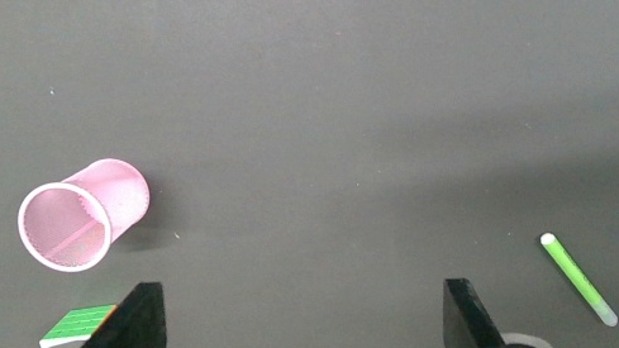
the pink cup L/R = left
distance from camera to the pink cup = 52.0 centimeters
